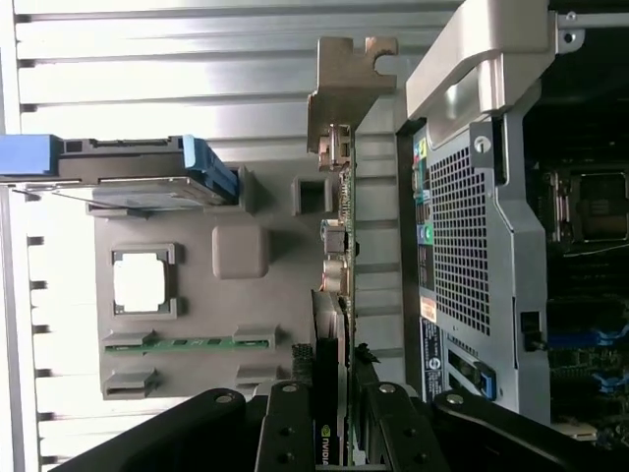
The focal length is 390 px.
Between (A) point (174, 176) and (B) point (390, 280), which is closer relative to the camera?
(A) point (174, 176)

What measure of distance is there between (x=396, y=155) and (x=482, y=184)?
13.5 cm

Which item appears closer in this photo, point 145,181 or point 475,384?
point 145,181

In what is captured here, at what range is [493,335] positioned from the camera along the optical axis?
212 mm

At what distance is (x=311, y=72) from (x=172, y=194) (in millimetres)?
189

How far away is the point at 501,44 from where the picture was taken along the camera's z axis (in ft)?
0.62

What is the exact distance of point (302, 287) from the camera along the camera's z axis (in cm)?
35.1

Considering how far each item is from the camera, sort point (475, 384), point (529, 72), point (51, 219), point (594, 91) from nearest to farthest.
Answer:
point (529, 72) < point (475, 384) < point (594, 91) < point (51, 219)

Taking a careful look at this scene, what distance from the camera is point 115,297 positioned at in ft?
1.08

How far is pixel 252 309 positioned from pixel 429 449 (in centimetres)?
28.5

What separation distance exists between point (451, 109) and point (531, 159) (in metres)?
0.14

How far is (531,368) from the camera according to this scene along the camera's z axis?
190 mm

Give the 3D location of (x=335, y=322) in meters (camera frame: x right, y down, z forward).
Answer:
(0.008, 0.029, 0.138)

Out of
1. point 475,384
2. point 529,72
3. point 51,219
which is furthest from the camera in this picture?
point 51,219

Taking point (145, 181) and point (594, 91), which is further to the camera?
point (594, 91)

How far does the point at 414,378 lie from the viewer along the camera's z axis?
1.126 feet

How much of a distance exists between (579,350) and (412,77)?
28.2 centimetres

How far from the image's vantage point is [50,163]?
18.9 centimetres

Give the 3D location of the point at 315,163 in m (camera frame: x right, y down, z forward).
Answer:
(0.002, -0.070, 0.351)

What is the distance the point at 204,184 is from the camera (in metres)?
0.22

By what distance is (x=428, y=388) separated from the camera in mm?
342

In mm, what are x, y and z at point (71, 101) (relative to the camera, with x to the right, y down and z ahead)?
(-224, -128, 354)

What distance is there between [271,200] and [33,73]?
251 millimetres
